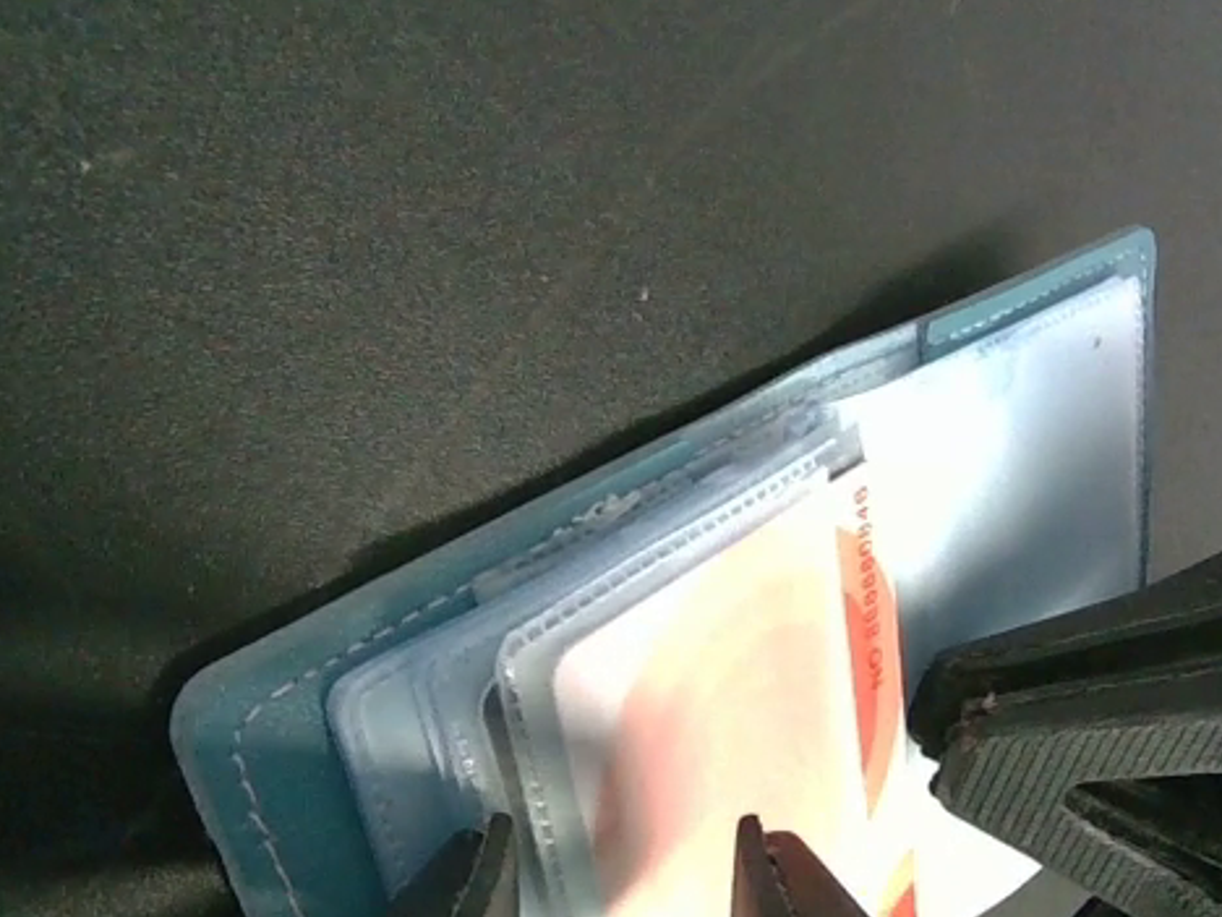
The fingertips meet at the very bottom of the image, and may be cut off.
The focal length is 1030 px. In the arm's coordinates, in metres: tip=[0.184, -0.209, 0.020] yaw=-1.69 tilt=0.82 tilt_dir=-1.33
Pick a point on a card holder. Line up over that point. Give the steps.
Card holder: at (270, 787)
Going straight down, the gripper lands at: (592, 865)
Error right in the picture ≈ -0.029 m
Error up in the picture ≈ 0.015 m
Picture right, in the arm's axes = (cos(yaw), sin(yaw)) = (cos(-1.69), sin(-1.69)) = (-0.119, -0.993)
Picture up, in the arm's axes = (-sin(yaw), cos(yaw)) = (0.993, -0.119)
Move = error right × picture right + error up × picture up = -0.029 × (-0.119, -0.993) + 0.015 × (0.993, -0.119) = (0.018, 0.027) m
Target = tip + move = (0.184, -0.209) + (0.018, 0.027) = (0.202, -0.182) m
Length of the move = √(0.018² + 0.027²) = 0.032 m
Lined up before moving (within 0.02 m)? 0.032 ≥ 0.02, so no
